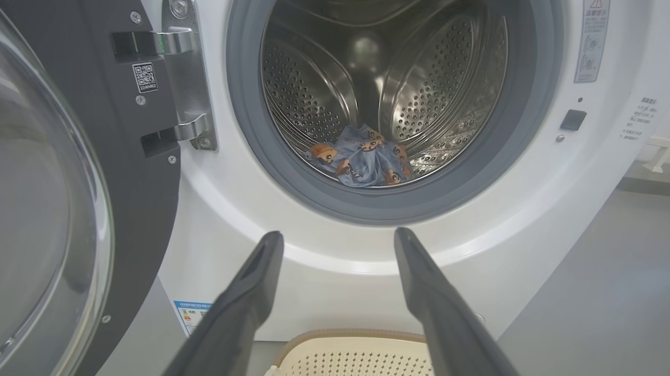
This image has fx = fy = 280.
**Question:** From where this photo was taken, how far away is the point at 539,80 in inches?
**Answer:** Approximately 10.2 in.

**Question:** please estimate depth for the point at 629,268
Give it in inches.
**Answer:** Close to 29.0 in.

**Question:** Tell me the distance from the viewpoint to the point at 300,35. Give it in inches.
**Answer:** 20.4 in from the camera.

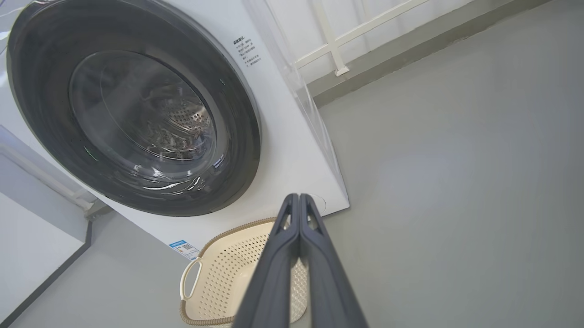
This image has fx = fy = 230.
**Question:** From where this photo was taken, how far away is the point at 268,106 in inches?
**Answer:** Approximately 16.8 in.

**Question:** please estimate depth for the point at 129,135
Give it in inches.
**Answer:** Close to 19.7 in.

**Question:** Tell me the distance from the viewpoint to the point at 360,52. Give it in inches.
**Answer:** 46.5 in from the camera.

